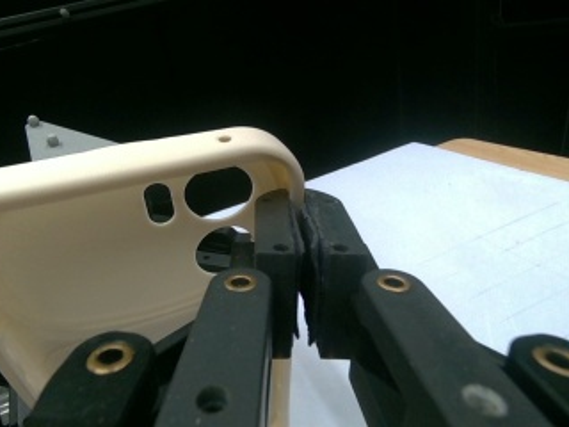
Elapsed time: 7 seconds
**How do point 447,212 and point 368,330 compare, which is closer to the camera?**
Point 368,330.

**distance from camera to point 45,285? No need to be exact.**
0.11m.

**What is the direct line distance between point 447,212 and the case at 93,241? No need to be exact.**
0.40m.

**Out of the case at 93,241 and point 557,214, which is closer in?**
The case at 93,241.

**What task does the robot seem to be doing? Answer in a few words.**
Gripping a phone case

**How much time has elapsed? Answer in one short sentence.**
7 seconds have elapsed.

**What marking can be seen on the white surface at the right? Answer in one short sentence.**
It has a few faint thin lines on it.

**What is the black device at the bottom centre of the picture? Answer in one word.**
Gripper

